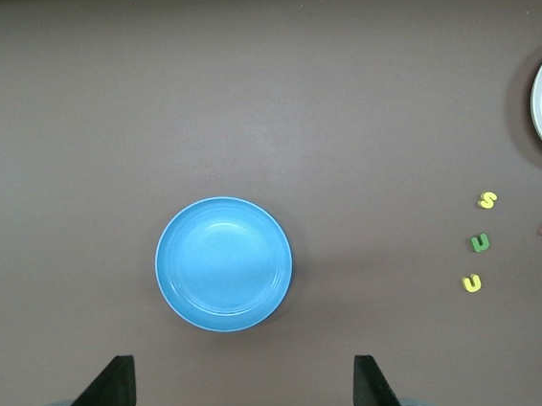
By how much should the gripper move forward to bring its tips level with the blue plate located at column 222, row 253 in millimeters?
388

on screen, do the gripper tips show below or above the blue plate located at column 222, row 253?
below

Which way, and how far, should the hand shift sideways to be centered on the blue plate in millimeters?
left 60

